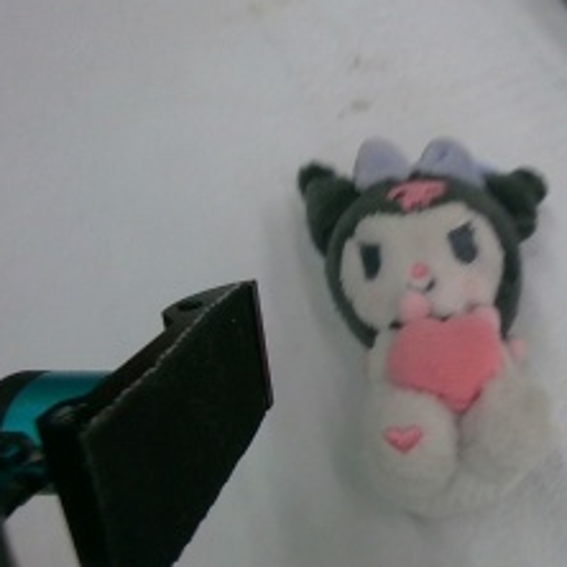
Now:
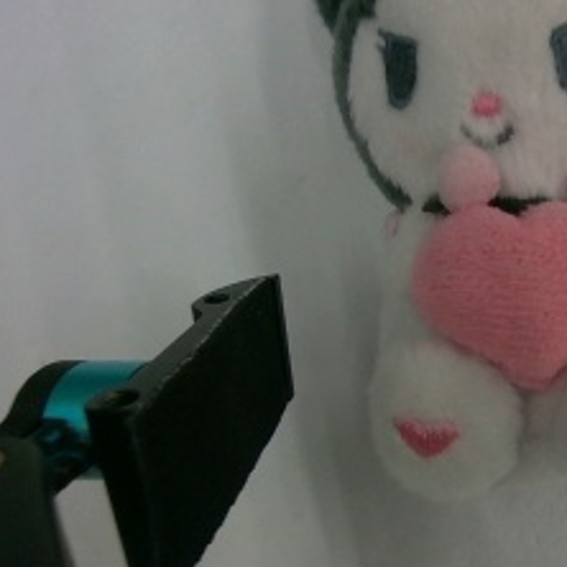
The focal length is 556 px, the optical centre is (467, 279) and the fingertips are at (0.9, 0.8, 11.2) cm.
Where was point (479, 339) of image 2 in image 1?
[428, 380]
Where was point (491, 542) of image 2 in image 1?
out of view
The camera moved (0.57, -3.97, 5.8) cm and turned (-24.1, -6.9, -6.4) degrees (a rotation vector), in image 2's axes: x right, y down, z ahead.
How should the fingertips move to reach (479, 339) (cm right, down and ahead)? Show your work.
Same point in image 1: (428, 380)
Lens distortion: small
With the camera's turn undone = (428, 380) rotated by (24.1, 6.9, 6.4) degrees = (498, 141)
Shift in y = 141 - 339 = -198 px
Pixels from centre = 141 - 279 = -138 px
Depth = (focal length × move down - pixels from centre × move ahead) / shift = (556 × (-3.97) - (-138) × 5.8) / (-198) = (-2207.32 - (-800.4)) / (-198) = -1406.92 / (-198) = 7.1 cm
Right of the camera = (x - centre x) × depth / focal length = (479 - 467) × 7.1 / 556 = 0.2 cm
Down from the camera = (y - centre y) × depth / focal length = (339 - 279) × 7.1 / 556 = 0.8 cm
From the fingertips = (right, down, depth) - fingertips = (0.2, 0.8, 7.1) - (0.9, 0.8, 11.2) = (-0.7, 0.0, -4.1) cm
Would closing now pinch that exact spot? maybe
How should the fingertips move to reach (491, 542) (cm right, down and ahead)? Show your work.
Same point in image 1: out of view, so can't triangulate
Depth ≈ 11.8 cm
Right of the camera = (x - centre x) × depth / focal length = (491 - 467) × 11.8 / 556 = 0.5 cm
Down from the camera = (y - centre y) × depth / focal length = (542 - 279) × 11.8 / 556 = 5.6 cm
From the fingertips = (right, down, depth) - fingertips = (0.5, 5.6, 11.8) - (0.9, 0.8, 11.2) = (-0.4, 4.8, 0.6) cm
Would closing now pinch that exact spot? no
